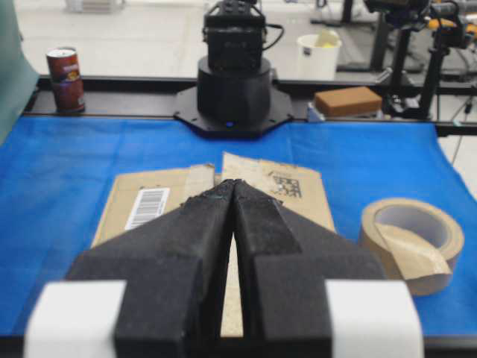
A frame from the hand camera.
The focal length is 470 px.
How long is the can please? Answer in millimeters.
114mm

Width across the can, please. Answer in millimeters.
52mm

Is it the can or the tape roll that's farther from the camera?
the can

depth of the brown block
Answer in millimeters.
824mm

